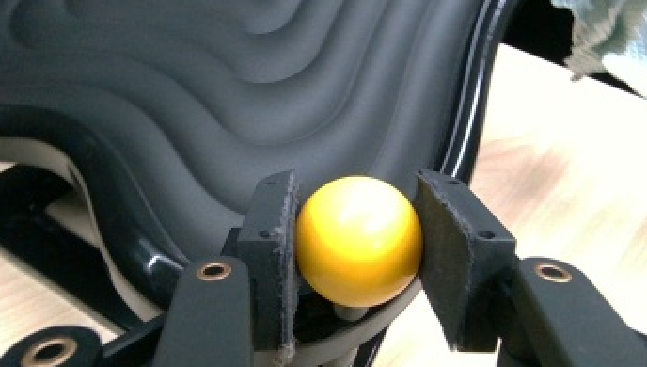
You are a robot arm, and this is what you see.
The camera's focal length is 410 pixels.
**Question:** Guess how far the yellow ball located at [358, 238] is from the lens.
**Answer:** 0.088 m

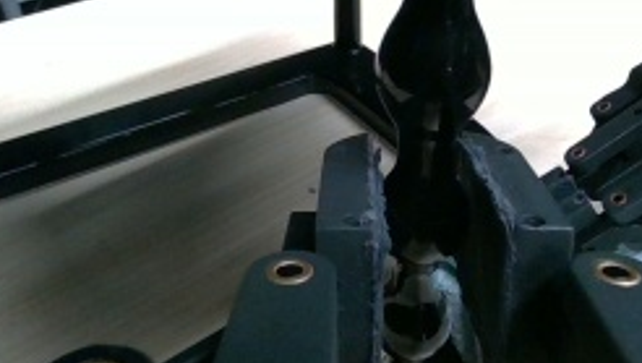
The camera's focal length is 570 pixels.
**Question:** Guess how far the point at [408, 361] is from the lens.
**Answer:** 0.104 m

